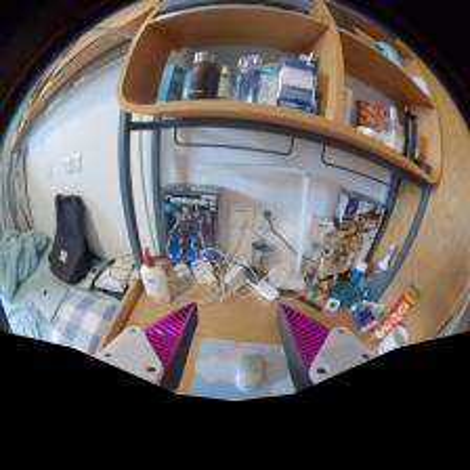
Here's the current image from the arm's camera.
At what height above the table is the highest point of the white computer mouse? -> 4.6 cm
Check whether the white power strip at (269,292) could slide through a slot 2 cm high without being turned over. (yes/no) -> no
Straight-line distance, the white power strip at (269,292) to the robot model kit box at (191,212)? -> 36.0 cm
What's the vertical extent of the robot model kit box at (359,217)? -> 35.8 cm
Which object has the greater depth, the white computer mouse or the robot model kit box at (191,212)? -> the robot model kit box
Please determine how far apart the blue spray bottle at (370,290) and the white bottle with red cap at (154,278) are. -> 77.4 cm
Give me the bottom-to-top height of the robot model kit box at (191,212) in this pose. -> 30.2 cm
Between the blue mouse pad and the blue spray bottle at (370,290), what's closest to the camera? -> the blue mouse pad
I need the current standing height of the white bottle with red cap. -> 15.8 cm
